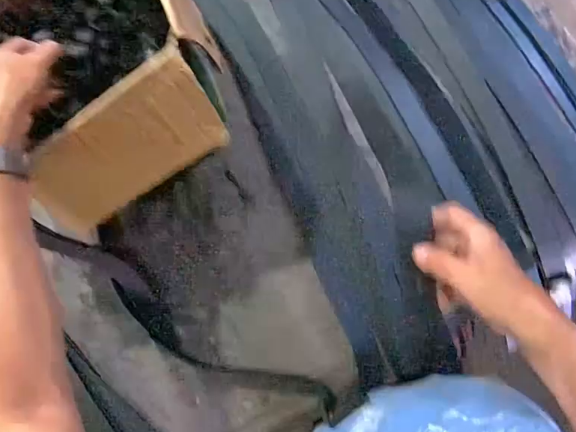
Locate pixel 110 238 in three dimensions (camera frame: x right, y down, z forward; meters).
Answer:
(-0.268, 0.033, 0.657)

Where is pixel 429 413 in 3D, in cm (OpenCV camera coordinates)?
(12.6, 17.6, 37.1)

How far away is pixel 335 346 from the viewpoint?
564mm

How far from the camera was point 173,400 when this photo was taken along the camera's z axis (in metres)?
0.604

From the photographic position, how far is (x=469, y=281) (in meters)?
0.355

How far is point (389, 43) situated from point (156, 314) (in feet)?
1.679

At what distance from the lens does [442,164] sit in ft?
1.913

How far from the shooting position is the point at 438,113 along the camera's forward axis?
0.595m

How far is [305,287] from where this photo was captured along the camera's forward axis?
589 mm

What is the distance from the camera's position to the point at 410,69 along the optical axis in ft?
1.994

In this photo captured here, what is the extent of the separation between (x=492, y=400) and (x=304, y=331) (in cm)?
27.0

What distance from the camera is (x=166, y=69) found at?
1.280 feet

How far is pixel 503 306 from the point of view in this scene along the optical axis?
340 mm

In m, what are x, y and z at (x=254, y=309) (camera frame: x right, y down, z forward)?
(-0.045, 0.124, 0.599)
